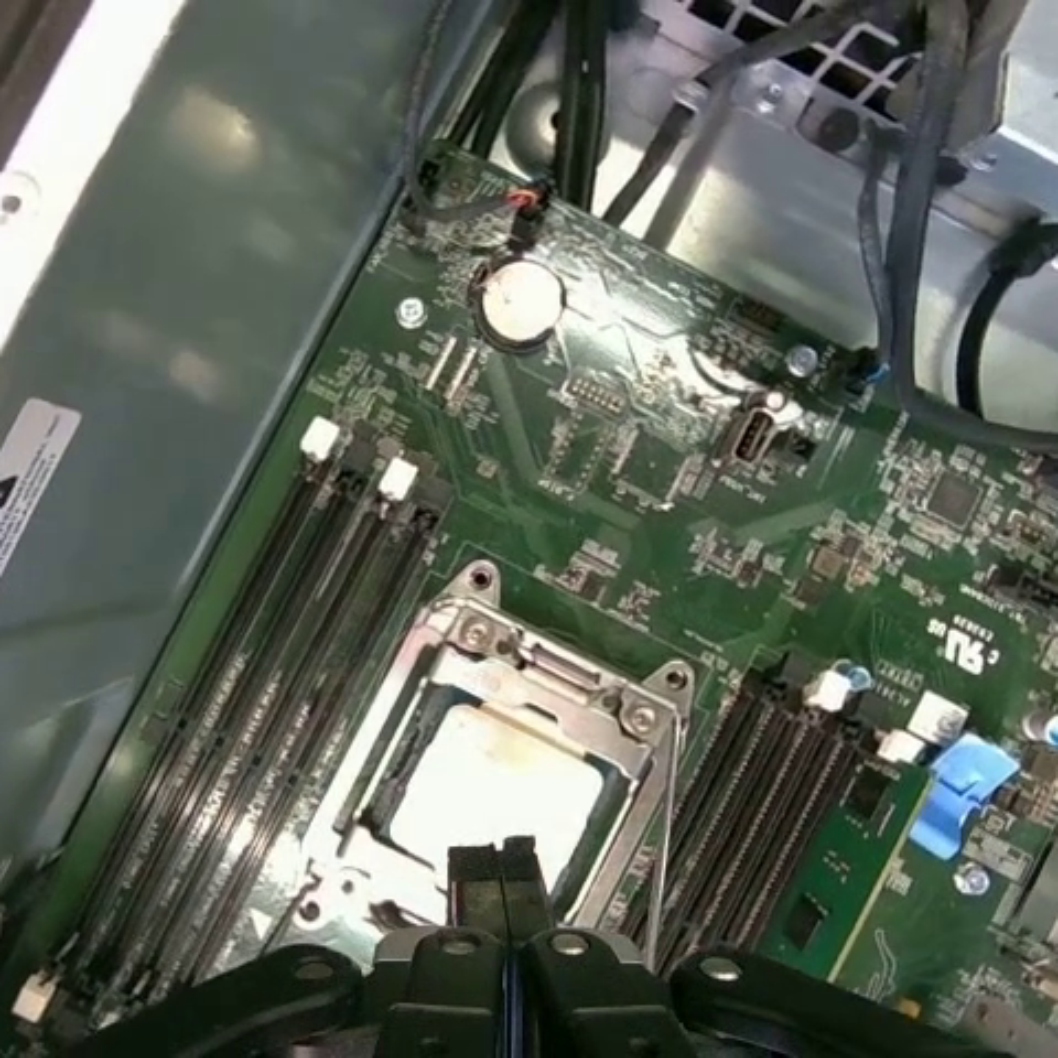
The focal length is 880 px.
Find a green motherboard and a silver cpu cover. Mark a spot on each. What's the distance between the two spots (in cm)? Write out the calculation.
Green motherboard: pixel (893, 556), depth ≈ 22.4 cm
Silver cpu cover: pixel (497, 737), depth ≈ 21.3 cm
Difference across the image ≈ 11.2 cm
Depth difference = 22.4 - 21.3 = 1.1 cm
Straight-line distance = √(difference across the image² + depth difference²) = √(11.2² + 1.1²) = 11.3 cm
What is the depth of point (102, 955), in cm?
21.4
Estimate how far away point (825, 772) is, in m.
0.22
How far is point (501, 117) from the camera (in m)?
0.24
